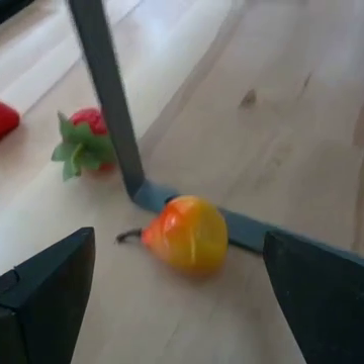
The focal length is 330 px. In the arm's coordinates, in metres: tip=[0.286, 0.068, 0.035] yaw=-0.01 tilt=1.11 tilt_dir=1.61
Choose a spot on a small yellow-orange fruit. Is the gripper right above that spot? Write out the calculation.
Small yellow-orange fruit: at (185, 235)
Spot straight below the gripper: (183, 273)
Offset right in the picture ≈ 0.002 m
Offset up in the picture ≈ 0.011 m
Picture right, in the arm's axes = (cos(yaw), sin(yaw)) = (cos(-0.01), sin(-0.01)) = (1.000, -0.010)
Picture up, in the arm's axes = (-sin(yaw), cos(yaw)) = (0.010, 1.000)
Move = offset right * picture right + offset up * picture up = 0.002 * (1.000, -0.010) + 0.011 * (0.010, 1.000) = (0.002, 0.011) m
New position = tip + move = (0.286, 0.068) + (0.002, 0.011) = (0.288, 0.079) m
Distance to move = sqrt(0.002^2 + 0.011^2) = 0.011 m
Lined up (within 0.02 m)? 0.011 < 0.02, so yes
